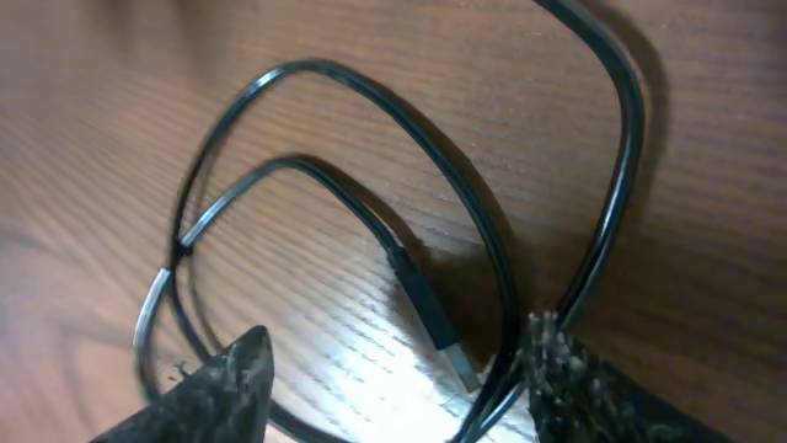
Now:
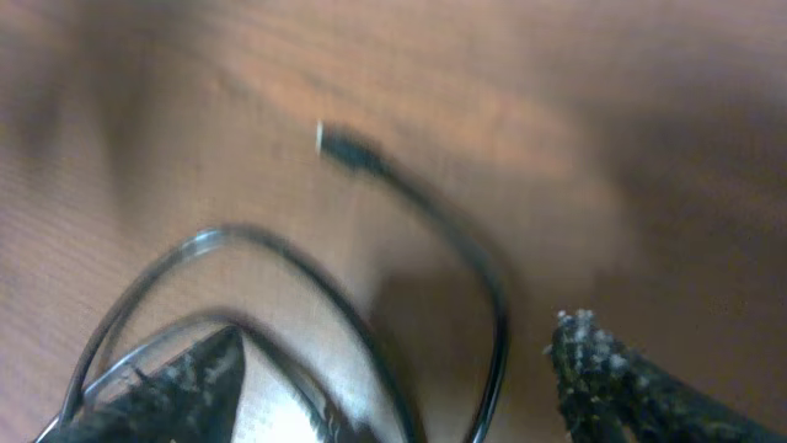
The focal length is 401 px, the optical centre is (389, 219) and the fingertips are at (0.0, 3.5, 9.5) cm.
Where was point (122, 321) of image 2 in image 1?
[203, 176]
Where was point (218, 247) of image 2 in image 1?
[280, 91]
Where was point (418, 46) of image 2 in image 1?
out of view
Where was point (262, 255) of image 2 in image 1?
[327, 92]
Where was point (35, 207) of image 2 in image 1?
[122, 80]
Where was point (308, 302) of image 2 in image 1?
[380, 136]
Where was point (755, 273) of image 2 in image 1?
out of view
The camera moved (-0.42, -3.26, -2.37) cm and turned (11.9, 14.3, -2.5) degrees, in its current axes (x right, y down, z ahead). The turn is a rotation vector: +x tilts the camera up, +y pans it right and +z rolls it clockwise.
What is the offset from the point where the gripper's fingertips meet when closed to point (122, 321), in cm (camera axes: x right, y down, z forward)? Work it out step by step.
Match in image 1: (203, 176)
Lens distortion: small
With the camera's turn undone = (203, 176) rotated by (-11.9, -14.3, 2.5) degrees = (64, 248)
Disparity in y = 248 - 321 = -73 px
Pixels from centre = 248 - 219 = 29 px
Depth = (focal length * move down - pixels from centre * move ahead) / disparity = (401 * (-3.26) - 29 * (-2.37)) / (-73) = (-1307.26 - (-68.73)) / (-73) = -1238.53 / (-73) = 17.0 cm
Right of the camera ~ -11.5 cm
Down from the camera ~ 4.4 cm
From the fingertips = (right, down, depth) - fingertips = (-11.5, 4.4, 17.0) - (0.0, 3.5, 9.5) = (-11.5, 0.9, 7.5) cm
Between the fingers? no
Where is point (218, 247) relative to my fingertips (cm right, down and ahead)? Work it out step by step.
Match in image 1: (280, 91)
Lens distortion: small
With the camera's turn undone = (280, 91) rotated by (-11.9, -14.3, 2.5) degrees = (175, 163)
Disparity in y = 163 - 247 = -84 px
Pixels from centre = 163 - 219 = -56 px
Depth = (focal length * move down - pixels from centre * move ahead) / disparity = (401 * (-3.26) - (-56) * (-2.37)) / (-84) = (-1307.26 - 132.72) / (-84) = -1439.98 / (-84) = 17.1 cm
Right of the camera = (x - centre x) * depth / focal length = (218 - 389) * 17.1 / 401 = -7.3 cm
Down from the camera = (y - centre y) * depth / focal length = (247 - 219) * 17.1 / 401 = 1.2 cm
From the fingertips = (right, down, depth) - fingertips = (-7.3, 1.2, 17.1) - (0.0, 3.5, 9.5) = (-7.3, -2.3, 7.6) cm
Between the fingers? no
